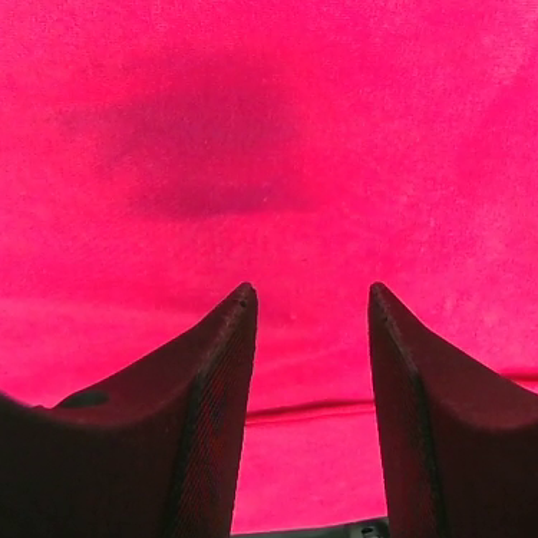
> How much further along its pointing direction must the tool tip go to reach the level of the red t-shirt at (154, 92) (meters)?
0.042 meters
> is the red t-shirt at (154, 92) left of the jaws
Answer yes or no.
yes
